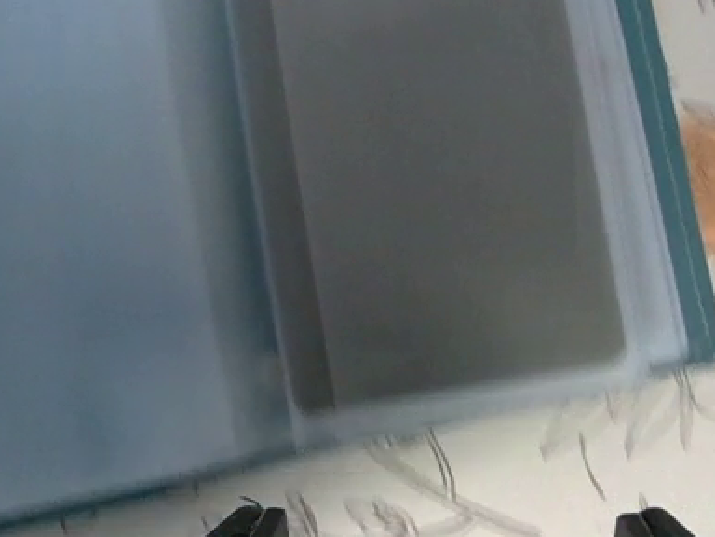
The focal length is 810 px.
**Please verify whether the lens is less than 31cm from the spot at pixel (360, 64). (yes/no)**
yes

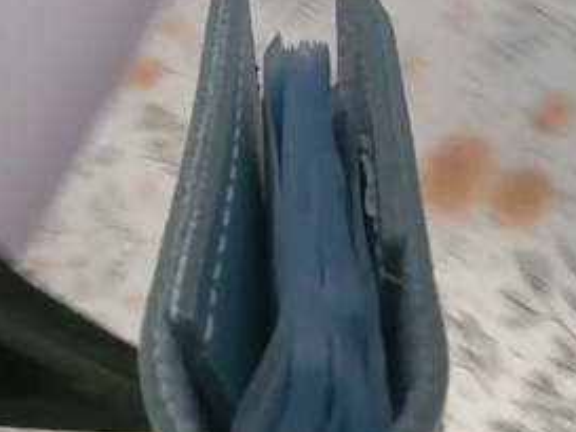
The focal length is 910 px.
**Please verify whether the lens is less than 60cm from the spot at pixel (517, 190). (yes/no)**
yes

